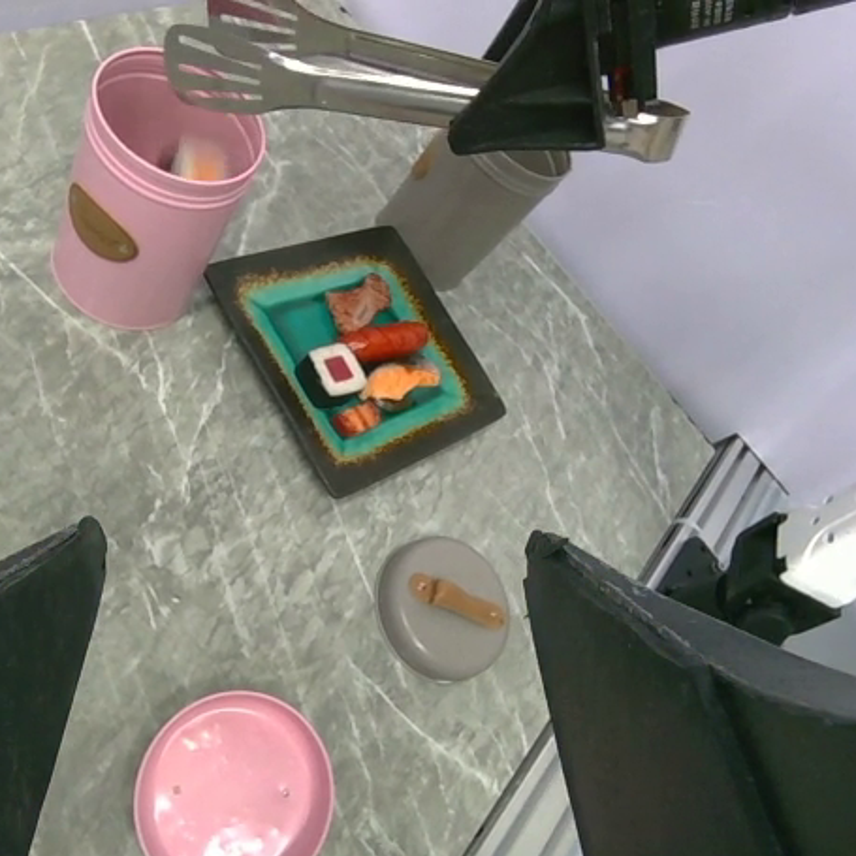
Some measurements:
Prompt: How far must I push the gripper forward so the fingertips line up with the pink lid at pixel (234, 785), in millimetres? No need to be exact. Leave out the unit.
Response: 43

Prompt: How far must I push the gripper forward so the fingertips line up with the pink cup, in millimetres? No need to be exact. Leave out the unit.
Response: 305

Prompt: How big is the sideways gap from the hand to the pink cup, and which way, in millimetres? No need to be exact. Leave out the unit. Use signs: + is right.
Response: -119

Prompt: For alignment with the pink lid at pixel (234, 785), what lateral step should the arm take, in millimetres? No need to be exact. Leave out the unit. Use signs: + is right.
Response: -58

